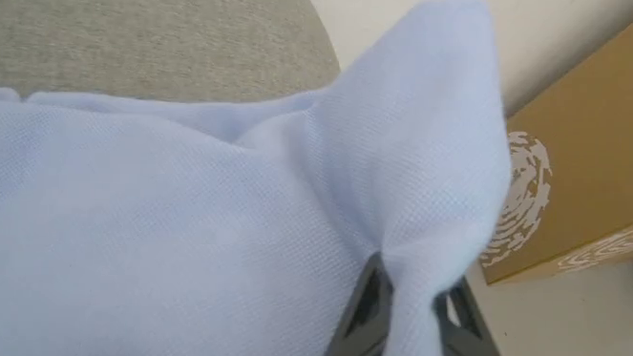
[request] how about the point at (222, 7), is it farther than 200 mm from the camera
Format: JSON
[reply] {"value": true}
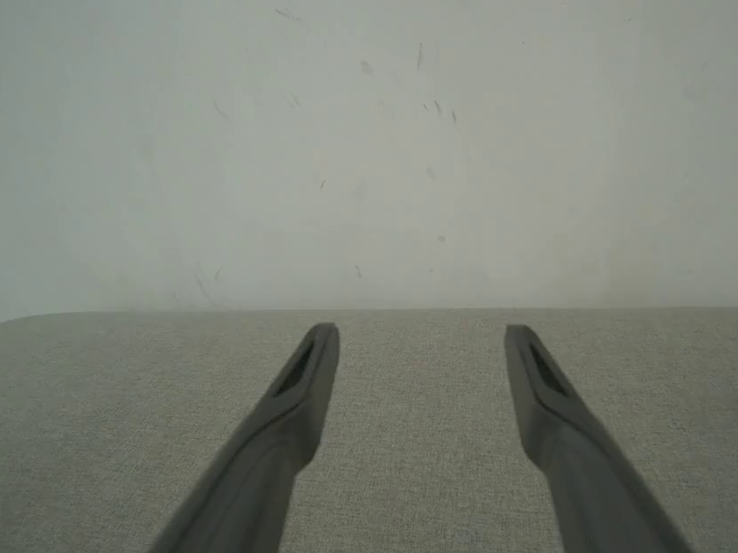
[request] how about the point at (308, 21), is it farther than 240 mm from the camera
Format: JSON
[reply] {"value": true}
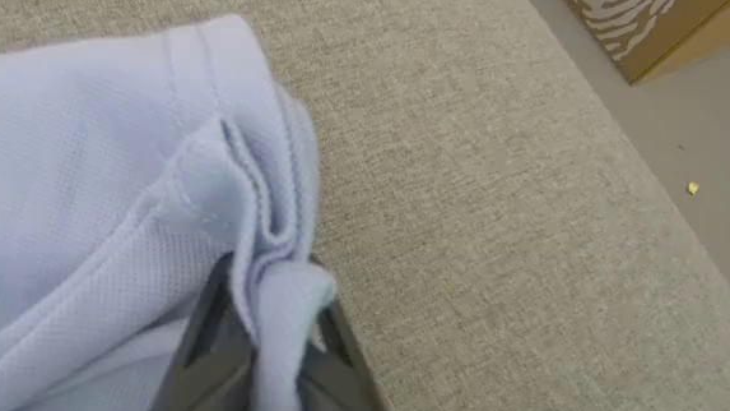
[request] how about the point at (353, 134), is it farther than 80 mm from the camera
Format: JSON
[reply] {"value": true}
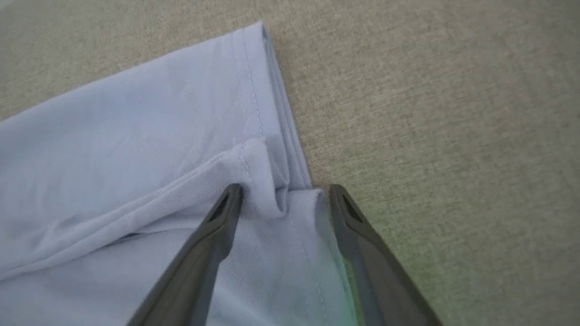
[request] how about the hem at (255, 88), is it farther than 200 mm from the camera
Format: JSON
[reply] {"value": false}
